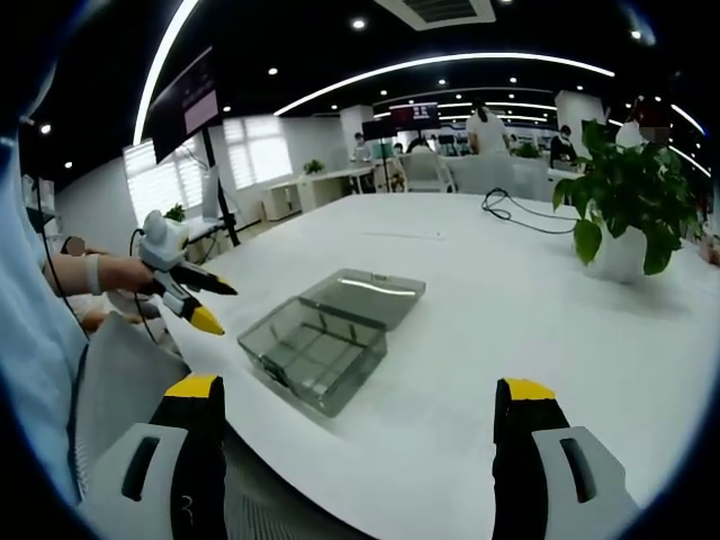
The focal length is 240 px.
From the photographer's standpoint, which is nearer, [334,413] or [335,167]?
[334,413]

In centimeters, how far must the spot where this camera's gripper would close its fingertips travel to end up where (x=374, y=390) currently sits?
12.9

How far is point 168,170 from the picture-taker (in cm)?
311.4

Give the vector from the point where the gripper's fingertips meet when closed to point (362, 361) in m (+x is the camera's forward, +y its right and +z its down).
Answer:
(0.106, -0.002, 0.026)

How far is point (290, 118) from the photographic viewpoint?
477.5cm

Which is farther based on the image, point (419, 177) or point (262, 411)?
point (419, 177)

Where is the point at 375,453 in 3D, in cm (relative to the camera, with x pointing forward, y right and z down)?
(17.0, 1.3, 16.1)

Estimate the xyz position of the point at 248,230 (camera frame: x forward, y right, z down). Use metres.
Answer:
(4.459, -2.327, -0.927)

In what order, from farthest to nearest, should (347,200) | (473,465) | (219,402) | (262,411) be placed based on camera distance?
(347,200)
(262,411)
(473,465)
(219,402)

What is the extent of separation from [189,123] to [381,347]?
1.069 metres

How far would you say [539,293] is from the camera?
1.034ft

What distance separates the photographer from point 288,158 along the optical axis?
5.033 metres

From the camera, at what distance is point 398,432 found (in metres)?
0.187

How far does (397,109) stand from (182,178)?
4.049m

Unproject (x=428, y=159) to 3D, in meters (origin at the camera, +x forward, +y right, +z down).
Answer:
(1.904, 0.602, -1.043)

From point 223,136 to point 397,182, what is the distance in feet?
12.418

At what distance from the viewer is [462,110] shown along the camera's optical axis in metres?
4.565

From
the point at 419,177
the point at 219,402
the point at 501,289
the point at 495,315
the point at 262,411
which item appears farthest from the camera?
the point at 419,177

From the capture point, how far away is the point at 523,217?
0.637 metres

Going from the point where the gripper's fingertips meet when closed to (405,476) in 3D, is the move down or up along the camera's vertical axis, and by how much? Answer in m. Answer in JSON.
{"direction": "down", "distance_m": 0.109}

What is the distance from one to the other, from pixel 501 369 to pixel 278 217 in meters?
5.040

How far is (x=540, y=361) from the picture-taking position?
8.24 inches

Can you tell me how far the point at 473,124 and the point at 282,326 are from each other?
94.36 inches

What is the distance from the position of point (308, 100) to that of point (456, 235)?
573.8 centimetres

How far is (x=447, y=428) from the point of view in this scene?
0.179m

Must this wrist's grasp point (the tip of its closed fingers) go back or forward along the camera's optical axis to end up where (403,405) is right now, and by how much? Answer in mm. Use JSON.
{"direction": "forward", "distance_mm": 88}

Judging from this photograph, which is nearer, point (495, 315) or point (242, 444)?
point (242, 444)
